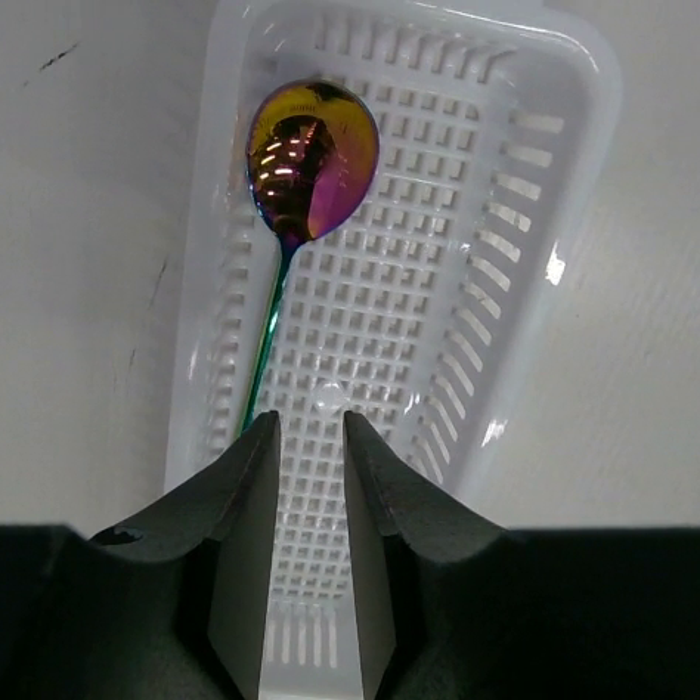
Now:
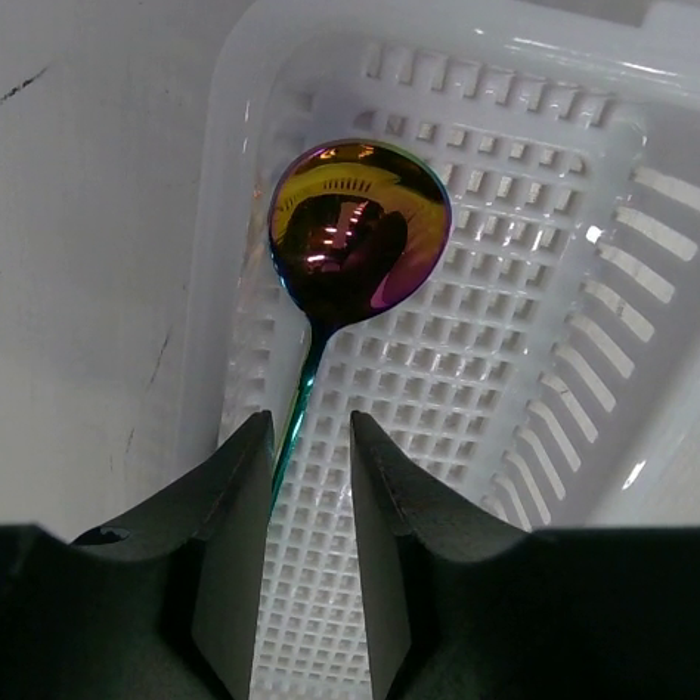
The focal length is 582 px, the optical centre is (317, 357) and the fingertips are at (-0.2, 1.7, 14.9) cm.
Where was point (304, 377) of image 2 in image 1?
[276, 290]
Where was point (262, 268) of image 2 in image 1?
[241, 196]
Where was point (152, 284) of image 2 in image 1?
[154, 218]
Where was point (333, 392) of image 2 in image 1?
[299, 303]
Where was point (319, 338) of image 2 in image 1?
[287, 254]
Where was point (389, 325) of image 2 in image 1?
[340, 244]
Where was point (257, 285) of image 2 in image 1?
[238, 213]
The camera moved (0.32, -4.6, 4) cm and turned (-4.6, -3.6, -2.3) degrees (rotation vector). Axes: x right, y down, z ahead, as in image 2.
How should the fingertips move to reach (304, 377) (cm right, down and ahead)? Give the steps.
Same point in image 1: (276, 290)
Lens distortion: small
Without the rotation = (276, 290) rotated by (4.6, 3.6, 2.3) degrees = (316, 241)
Shift in y = 241 − 377 = -136 px
Pixels from centre = 241 − 357 = -116 px
Depth = (focal length × move down − pixels from centre × move ahead) ÷ shift = (582 × (-4.6) − (-116) × 4) ÷ (-136) = (-2677.2 − (-464)) ÷ (-136) = -2213.2 ÷ (-136) = 16.3 cm
Right of the camera = (x − centre x) × depth ÷ focal length = (304 − 317) × 16.3 ÷ 582 = -0.4 cm
Down from the camera = (y − centre y) × depth ÷ focal length = (377 − 357) × 16.3 ÷ 582 = 0.6 cm
From the fingertips = (right, down, depth) − fingertips = (-0.4, 0.6, 16.3) − (-0.2, 1.7, 14.9) = (-0.2, -1.1, 1.4) cm
Between the fingers? no
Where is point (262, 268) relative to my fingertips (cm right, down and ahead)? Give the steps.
Same point in image 1: (241, 196)
Lens distortion: small
Without the rotation = (241, 196) rotated by (4.6, 3.6, 2.3) degrees = (284, 143)
Shift in y = 143 − 268 = -125 px
Pixels from centre = 143 − 357 = -214 px
Depth = (focal length × move down − pixels from centre × move ahead) ÷ shift = (582 × (-4.6) − (-214) × 4) ÷ (-125) = (-2677.2 − (-856)) ÷ (-125) = -1821.2 ÷ (-125) = 14.6 cm
Right of the camera = (x − centre x) × depth ÷ focal length = (262 − 317) × 14.6 ÷ 582 = -1.4 cm
Down from the camera = (y − centre y) × depth ÷ focal length = (268 − 357) × 14.6 ÷ 582 = -2.2 cm
From the fingertips = (right, down, depth) − fingertips = (-1.4, -2.2, 14.6) − (-0.2, 1.7, 14.9) = (-1.2, -3.9, -0.3) cm
Between the fingers? no
